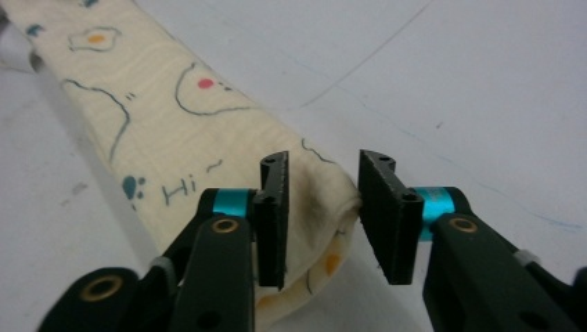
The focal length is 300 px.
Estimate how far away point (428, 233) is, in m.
0.072
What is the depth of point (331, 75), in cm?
16.2
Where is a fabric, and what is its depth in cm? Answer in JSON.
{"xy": [184, 136], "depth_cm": 13.2}
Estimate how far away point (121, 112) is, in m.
0.143
